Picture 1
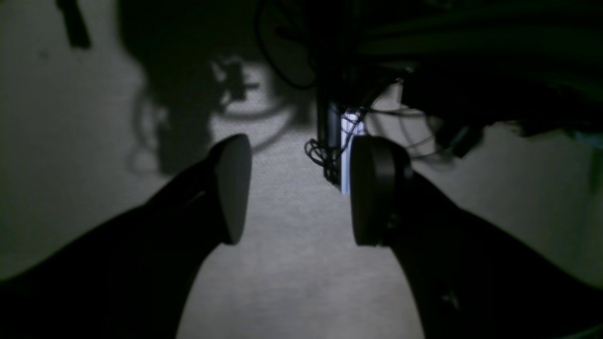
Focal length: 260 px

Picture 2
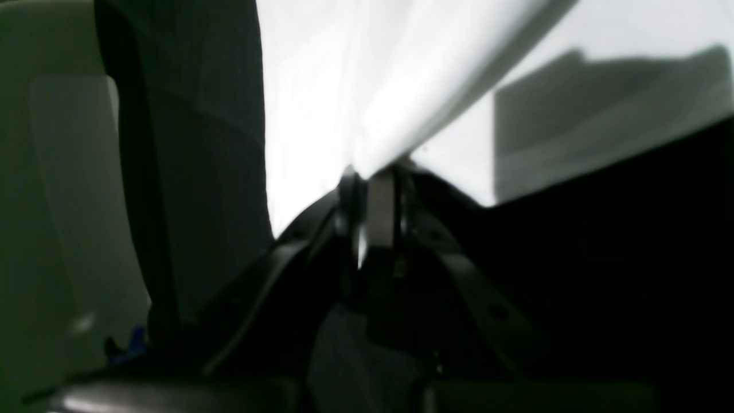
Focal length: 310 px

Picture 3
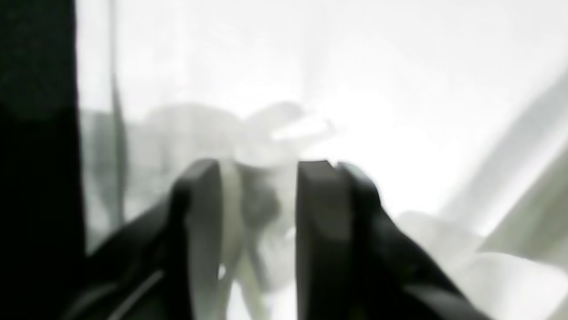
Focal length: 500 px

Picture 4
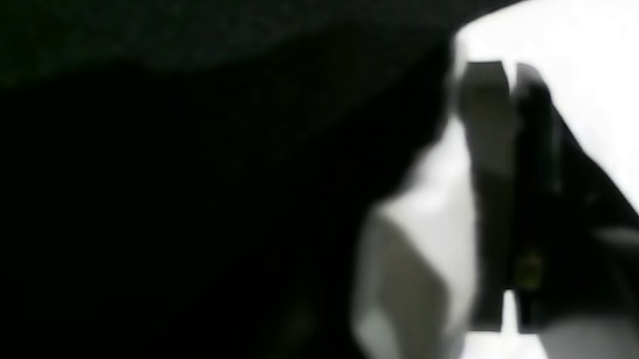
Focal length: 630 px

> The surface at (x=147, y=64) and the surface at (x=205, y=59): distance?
Roughly 0.008 m.
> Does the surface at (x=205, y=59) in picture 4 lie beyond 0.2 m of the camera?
no
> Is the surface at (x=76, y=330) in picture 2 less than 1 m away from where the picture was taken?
yes
